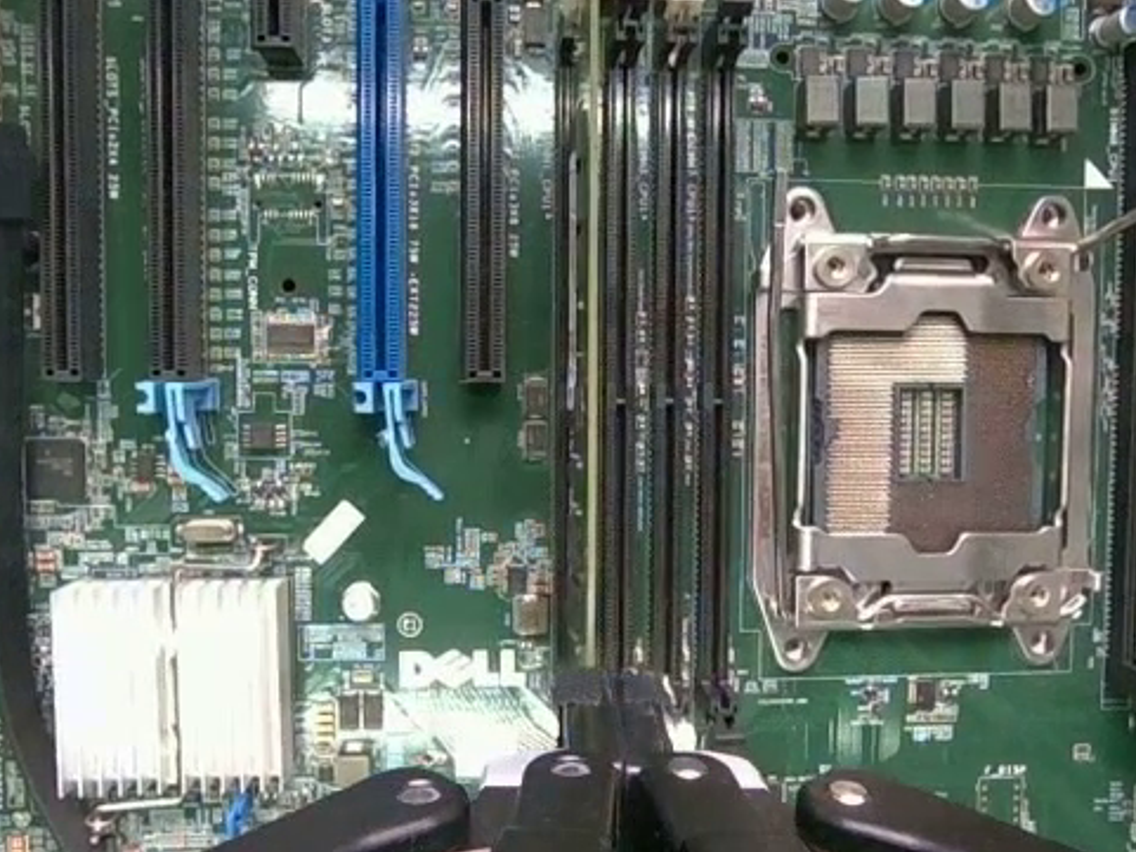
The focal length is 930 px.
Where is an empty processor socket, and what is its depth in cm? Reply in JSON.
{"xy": [936, 421], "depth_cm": 19.9}
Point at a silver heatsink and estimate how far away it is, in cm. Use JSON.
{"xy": [173, 683], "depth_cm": 18.3}
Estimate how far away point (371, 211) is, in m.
0.18
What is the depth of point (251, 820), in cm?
19.3
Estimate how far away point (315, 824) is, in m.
0.09
